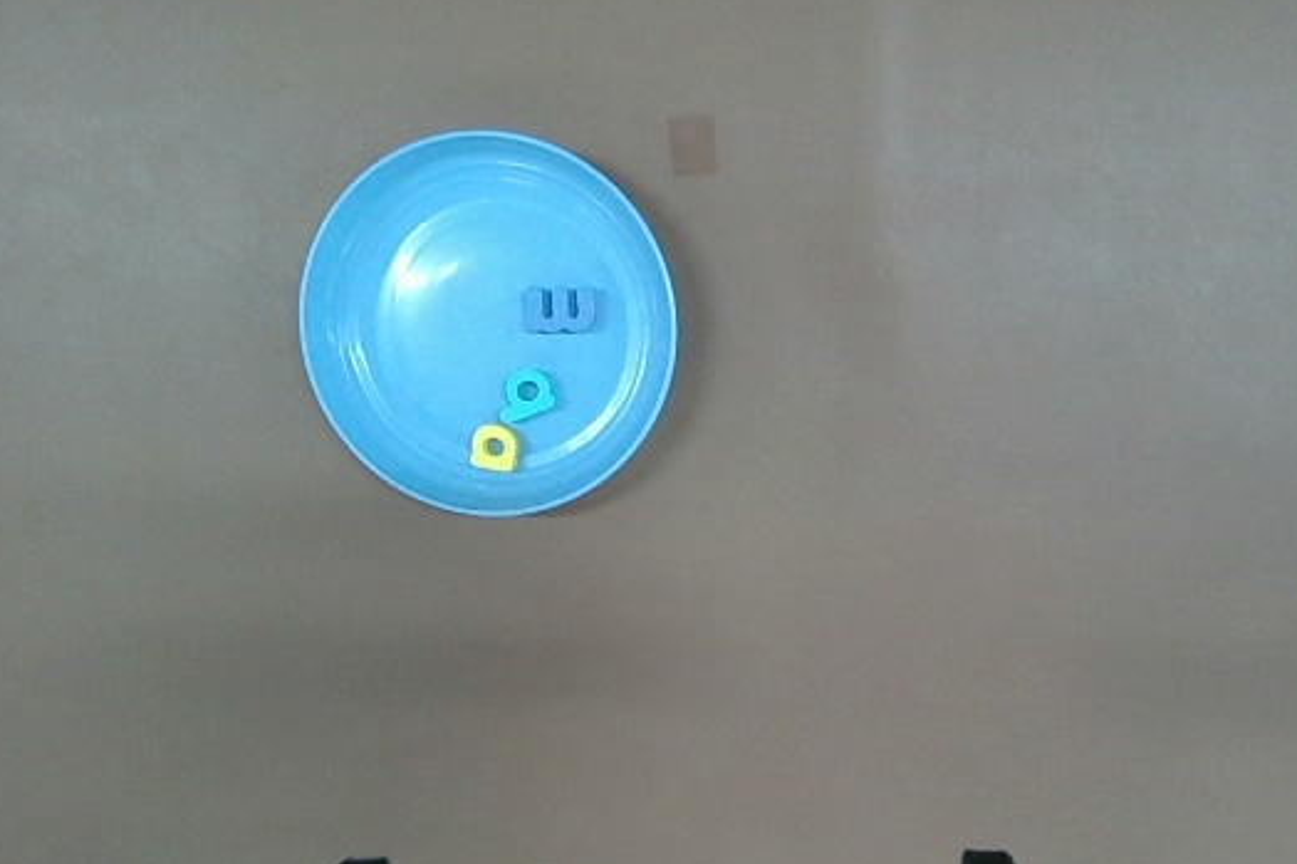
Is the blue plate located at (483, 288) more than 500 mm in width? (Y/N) N
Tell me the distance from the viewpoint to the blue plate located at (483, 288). It's 514 mm away.
